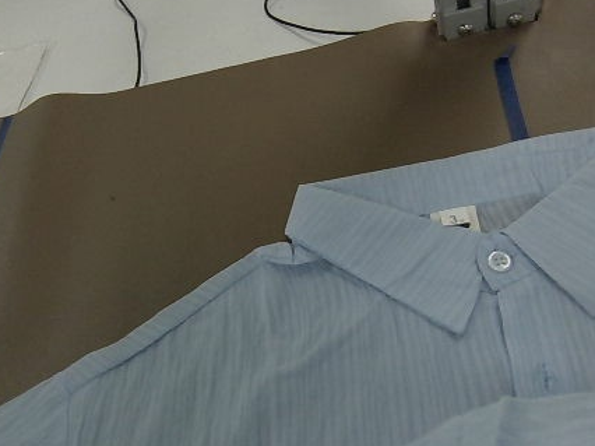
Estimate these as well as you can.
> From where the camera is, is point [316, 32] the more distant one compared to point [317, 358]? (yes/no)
Yes.
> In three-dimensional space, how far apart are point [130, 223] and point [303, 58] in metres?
0.182 m.
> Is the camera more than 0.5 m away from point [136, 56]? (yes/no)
Yes.
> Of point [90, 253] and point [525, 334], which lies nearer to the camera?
Point [525, 334].
